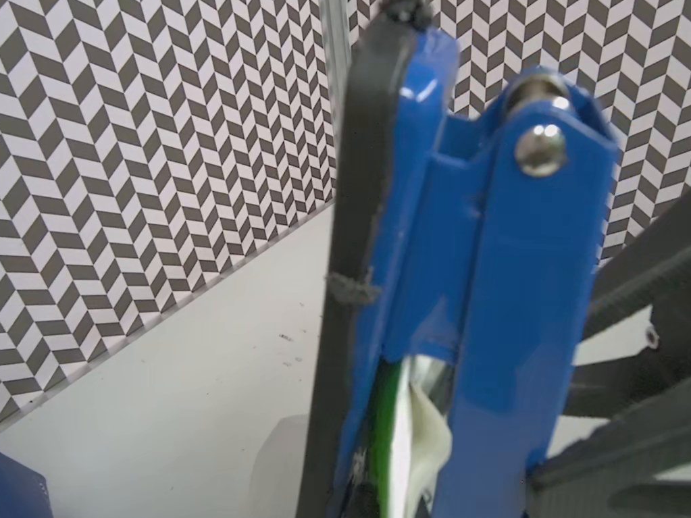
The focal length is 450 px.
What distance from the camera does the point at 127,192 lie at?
0.546 meters

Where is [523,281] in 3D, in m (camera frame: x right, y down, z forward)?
(0.029, 0.003, 0.072)

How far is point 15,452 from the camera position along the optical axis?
463 millimetres

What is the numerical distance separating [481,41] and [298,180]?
0.350 m

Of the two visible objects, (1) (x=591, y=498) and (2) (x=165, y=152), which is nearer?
(1) (x=591, y=498)

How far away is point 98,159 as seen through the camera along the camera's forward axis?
51.2cm

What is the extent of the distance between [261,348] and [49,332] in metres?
0.233

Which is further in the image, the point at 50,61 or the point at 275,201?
the point at 275,201

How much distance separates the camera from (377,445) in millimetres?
80

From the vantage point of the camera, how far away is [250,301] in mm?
622

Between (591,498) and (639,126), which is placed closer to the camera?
(591,498)

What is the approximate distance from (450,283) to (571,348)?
0.024 meters

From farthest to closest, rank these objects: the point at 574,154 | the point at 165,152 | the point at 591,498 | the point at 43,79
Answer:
the point at 165,152 → the point at 43,79 → the point at 591,498 → the point at 574,154

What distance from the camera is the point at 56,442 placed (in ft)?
1.532

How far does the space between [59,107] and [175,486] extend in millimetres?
365

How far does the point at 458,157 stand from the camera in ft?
0.248

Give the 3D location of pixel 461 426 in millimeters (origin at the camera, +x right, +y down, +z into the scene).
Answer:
(23, 31, 90)

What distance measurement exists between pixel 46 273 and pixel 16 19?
0.773ft

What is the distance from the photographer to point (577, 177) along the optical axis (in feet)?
0.208

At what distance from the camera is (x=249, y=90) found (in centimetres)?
64.4

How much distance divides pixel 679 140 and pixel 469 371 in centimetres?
60.7

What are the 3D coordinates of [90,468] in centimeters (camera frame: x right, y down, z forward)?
(-23.5, 18.2, 43.9)

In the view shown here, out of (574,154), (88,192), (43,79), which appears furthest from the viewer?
(88,192)
